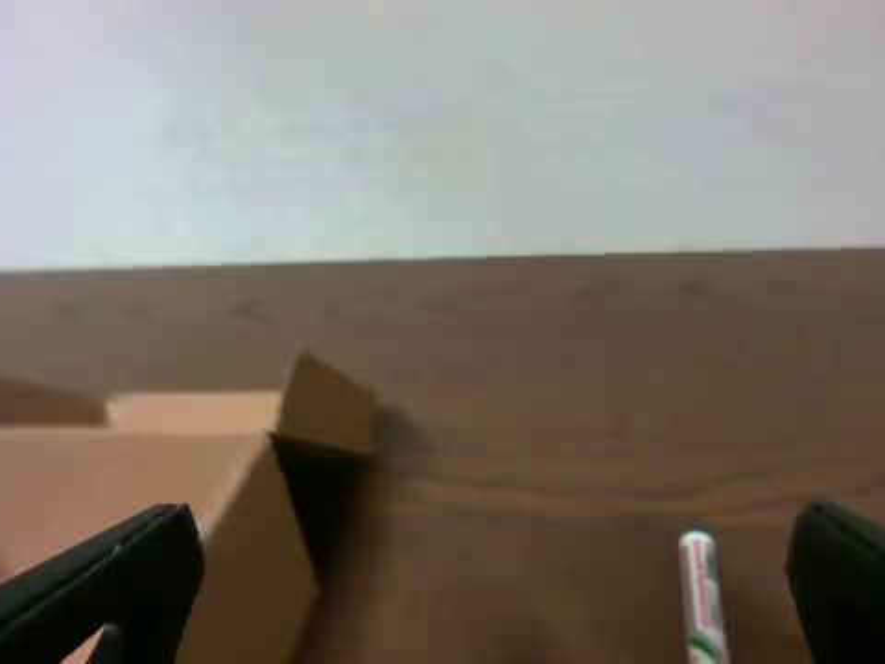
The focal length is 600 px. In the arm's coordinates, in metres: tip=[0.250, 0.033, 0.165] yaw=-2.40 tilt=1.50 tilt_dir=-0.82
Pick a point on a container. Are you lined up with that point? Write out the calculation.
Container: pixel (100, 489)
Going straight down, the gripper lands: below the image
Error right in the image ≈ -0.191 m
Error up in the image ≈ 0.138 m
Image right, in the arm's axes = (cos(yaw), sin(yaw)) = (cos(-2.40), sin(-2.40)) = (-0.737, -0.675)
Image up, in the arm's axes = (-sin(yaw), cos(yaw)) = (0.675, -0.737)
Move = error right × image right + error up × image up = -0.191 × (-0.737, -0.675) + 0.138 × (0.675, -0.737) = (0.234, 0.027) m
New position = tip + move = (0.250, 0.033) + (0.234, 0.027) = (0.484, 0.060) m
Length of the move = √(0.234² + 0.027²) = 0.236 m
Lined up (within 0.02 m)? 0.236 ≥ 0.02, so no
